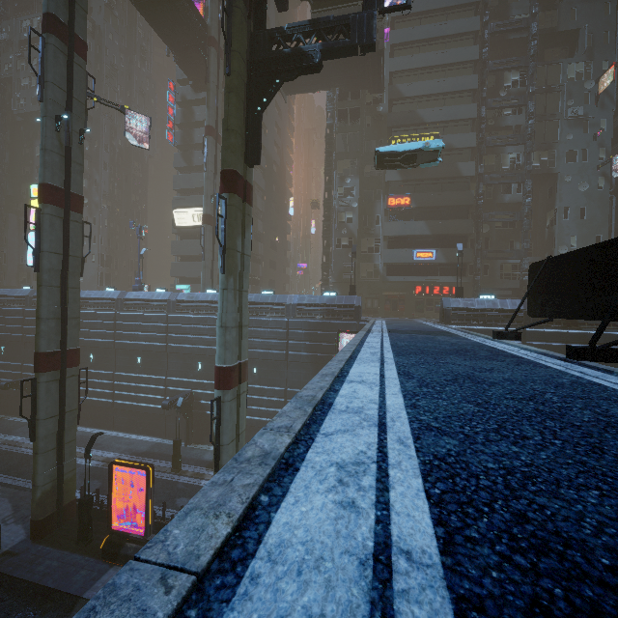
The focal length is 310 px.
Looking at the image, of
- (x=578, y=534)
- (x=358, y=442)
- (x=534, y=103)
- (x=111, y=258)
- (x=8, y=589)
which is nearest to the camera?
(x=578, y=534)

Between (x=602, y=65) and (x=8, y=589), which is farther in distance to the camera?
(x=602, y=65)

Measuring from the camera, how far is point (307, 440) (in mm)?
2271

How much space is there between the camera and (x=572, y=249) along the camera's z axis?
32.6m

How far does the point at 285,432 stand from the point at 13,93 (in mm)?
73726

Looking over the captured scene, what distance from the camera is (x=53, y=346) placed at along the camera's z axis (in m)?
17.0

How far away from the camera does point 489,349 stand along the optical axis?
8016mm

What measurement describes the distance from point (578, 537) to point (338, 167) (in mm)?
39886

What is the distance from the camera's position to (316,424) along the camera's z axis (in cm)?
259

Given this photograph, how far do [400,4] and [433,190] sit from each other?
2139cm

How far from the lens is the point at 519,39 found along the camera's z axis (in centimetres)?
3400

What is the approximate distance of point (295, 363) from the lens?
87.6 ft

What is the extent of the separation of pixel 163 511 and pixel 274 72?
24.4 metres

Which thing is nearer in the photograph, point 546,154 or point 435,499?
point 435,499

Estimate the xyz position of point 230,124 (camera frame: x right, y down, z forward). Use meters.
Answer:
(-3.59, -8.43, 14.09)

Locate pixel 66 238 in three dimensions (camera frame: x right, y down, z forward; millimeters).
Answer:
(-13643, -3987, 17359)

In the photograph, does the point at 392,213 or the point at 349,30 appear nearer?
the point at 349,30

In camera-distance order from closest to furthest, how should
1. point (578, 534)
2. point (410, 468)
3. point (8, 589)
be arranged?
point (578, 534) → point (410, 468) → point (8, 589)

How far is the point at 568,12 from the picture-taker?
32.7 m

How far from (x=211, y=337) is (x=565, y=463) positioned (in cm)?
2845

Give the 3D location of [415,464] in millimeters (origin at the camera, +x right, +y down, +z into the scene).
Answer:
(659, 964, 1909)

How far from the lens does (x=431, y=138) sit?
3278 centimetres

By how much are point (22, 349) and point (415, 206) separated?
45571 mm
